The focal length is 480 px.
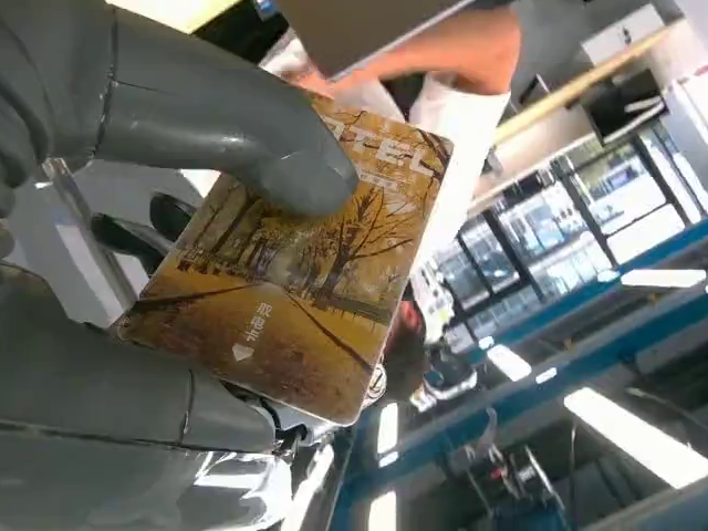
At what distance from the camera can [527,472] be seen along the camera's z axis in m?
1.911

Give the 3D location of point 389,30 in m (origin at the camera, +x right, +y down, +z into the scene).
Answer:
(0.023, -0.150, 0.305)

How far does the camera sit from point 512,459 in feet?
6.460

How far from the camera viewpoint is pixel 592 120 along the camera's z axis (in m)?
2.773

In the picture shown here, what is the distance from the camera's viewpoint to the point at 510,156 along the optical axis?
2.911 metres

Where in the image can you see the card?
(300, 267)

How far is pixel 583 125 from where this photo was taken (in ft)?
9.273

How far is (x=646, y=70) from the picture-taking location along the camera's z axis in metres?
2.663

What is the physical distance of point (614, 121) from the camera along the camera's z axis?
274.5 centimetres

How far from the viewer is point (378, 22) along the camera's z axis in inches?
12.09
